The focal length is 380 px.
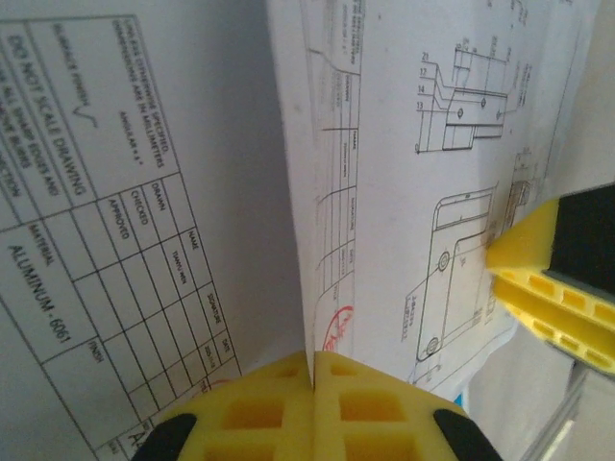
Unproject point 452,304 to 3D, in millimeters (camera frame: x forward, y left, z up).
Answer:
(171, -65, -34)

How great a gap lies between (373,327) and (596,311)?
0.279ft

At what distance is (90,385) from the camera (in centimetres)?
7.5

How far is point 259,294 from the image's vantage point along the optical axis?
0.319 ft

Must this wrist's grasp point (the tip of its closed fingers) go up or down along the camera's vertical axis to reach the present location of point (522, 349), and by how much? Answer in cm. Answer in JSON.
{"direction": "down", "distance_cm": 4.8}

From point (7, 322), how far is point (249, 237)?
48 mm

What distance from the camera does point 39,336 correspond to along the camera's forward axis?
0.220 feet

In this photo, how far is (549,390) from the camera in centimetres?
34.4

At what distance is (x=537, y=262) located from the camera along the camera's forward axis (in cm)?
14.6

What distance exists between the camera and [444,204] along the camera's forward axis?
14.5cm

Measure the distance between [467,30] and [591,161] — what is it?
0.183 meters

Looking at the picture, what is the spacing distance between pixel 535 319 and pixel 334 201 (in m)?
0.134

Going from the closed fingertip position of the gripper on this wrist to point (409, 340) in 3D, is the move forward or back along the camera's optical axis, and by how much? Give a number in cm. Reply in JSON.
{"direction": "forward", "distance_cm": 5.9}

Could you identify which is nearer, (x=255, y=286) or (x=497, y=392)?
(x=255, y=286)

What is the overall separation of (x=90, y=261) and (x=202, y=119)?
0.114 ft

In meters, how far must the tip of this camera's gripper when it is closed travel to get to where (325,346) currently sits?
0.023

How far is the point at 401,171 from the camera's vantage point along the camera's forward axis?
12.3cm

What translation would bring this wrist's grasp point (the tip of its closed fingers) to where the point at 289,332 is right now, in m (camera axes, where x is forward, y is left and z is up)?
(0.014, 0.007, 0.005)

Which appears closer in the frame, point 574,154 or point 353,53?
point 353,53

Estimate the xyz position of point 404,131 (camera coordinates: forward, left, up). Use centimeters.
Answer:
(11.9, -3.0, 3.1)

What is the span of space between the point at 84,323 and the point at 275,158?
2.07 inches

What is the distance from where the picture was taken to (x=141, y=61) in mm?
67

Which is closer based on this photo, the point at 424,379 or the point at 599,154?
the point at 424,379

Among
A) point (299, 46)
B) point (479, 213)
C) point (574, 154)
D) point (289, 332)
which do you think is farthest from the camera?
point (574, 154)

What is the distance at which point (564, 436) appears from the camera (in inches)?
18.00

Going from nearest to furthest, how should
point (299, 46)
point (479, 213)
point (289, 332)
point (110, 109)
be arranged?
1. point (110, 109)
2. point (299, 46)
3. point (289, 332)
4. point (479, 213)

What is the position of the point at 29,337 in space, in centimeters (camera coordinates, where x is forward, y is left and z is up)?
(6.6, 4.9, -1.9)
